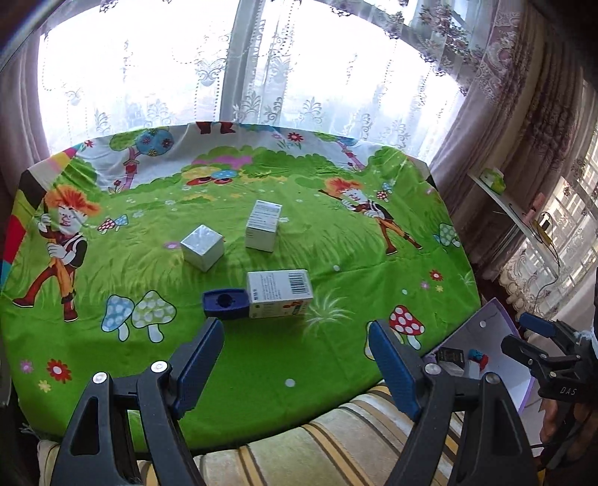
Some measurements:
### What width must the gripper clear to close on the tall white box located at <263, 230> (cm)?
My estimate is 4.2 centimeters.

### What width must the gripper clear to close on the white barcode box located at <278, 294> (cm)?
My estimate is 6.9 centimeters.

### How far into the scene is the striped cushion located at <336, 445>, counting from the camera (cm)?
Maybe 13.8 centimeters.

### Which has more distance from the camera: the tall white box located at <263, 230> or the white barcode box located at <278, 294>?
My answer is the tall white box.

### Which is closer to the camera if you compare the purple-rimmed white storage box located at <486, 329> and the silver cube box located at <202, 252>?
Looks like the silver cube box.

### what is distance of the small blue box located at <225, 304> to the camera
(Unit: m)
It's 0.236 meters away.

